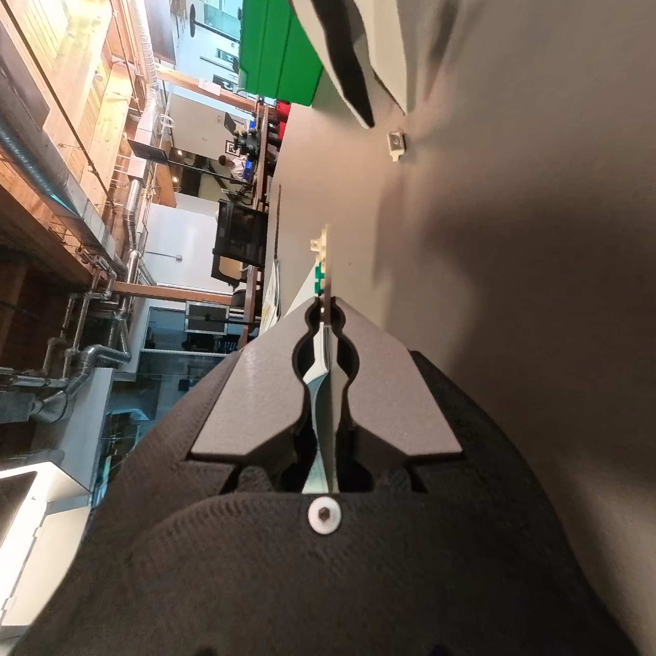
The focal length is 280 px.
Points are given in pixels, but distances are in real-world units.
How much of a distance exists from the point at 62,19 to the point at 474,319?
22.802 ft

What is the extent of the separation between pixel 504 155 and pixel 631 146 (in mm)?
38

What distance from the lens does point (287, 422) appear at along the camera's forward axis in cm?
7.1

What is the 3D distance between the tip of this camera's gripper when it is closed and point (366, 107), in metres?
0.119

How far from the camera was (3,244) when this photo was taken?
3.092 meters

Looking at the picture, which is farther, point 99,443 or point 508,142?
point 99,443

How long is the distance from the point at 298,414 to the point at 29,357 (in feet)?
17.603

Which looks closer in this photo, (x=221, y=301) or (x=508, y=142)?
(x=508, y=142)

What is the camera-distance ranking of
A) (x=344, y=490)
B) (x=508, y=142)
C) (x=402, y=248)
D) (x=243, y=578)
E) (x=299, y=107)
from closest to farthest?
(x=243, y=578) < (x=508, y=142) < (x=402, y=248) < (x=344, y=490) < (x=299, y=107)

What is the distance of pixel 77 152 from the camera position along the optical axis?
152.30 inches

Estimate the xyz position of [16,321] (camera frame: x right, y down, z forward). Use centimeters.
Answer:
(-387.4, -8.3, 342.3)

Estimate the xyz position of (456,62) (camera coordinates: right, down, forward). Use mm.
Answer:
(59, -122, 127)

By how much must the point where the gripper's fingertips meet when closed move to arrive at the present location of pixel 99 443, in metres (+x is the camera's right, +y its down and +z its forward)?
(-3.359, 1.711, 3.895)

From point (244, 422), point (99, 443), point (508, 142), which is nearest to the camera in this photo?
point (244, 422)

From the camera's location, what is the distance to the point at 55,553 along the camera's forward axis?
0.534 meters

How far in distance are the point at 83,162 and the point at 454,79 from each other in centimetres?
589.4

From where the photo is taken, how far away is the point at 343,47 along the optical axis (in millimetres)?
148

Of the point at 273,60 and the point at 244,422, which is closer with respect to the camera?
the point at 244,422

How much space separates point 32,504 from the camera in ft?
1.714

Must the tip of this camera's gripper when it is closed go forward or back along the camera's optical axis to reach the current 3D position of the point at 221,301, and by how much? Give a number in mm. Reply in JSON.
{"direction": "forward", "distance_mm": 4840}

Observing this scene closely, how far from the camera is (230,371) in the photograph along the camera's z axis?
0.087 metres

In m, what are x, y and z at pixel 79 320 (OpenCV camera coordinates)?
(-3.682, -0.104, 4.082)

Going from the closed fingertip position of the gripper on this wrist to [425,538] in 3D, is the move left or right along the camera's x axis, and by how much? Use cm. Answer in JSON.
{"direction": "right", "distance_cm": 1.6}

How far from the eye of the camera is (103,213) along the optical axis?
4814mm

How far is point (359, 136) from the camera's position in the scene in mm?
224

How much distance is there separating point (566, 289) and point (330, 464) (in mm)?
187

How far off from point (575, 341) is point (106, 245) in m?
5.322
